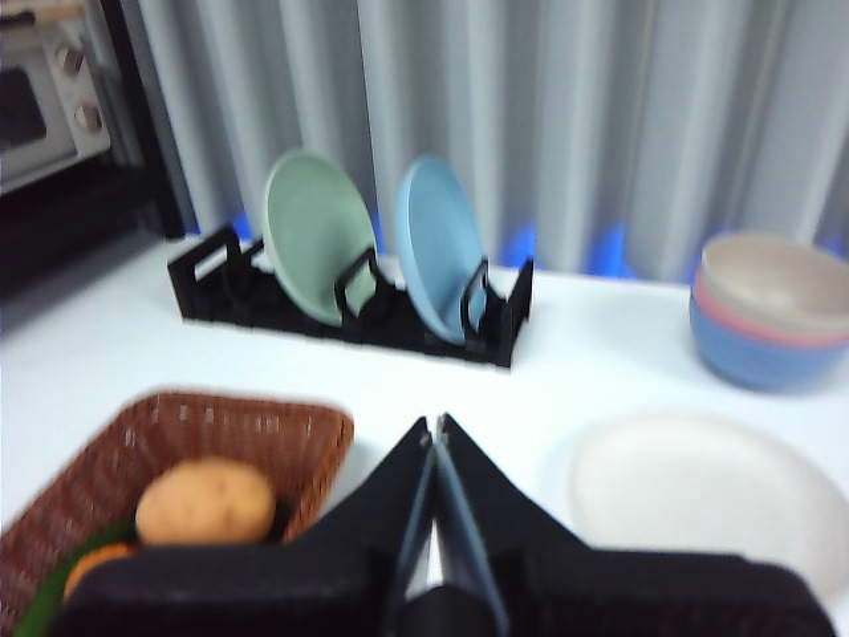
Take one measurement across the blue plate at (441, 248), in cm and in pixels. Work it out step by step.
True size ≈ 19.1 cm
Edges: (415, 161), (465, 340)
Apparent size = sqrt((465 - 415)^2 + (340 - 161)^2) = 186 px
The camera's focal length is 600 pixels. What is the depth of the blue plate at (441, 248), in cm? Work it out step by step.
Depth = focal length * true size / apparent size = 600 * 19.1 / 186 = 61.6 cm
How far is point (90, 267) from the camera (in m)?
0.856
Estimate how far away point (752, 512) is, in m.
0.462
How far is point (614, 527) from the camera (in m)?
0.455
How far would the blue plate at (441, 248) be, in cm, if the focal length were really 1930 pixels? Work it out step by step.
Depth = focal length * true size / apparent size = 1930 * 19.1 / 186 = 198.2 cm
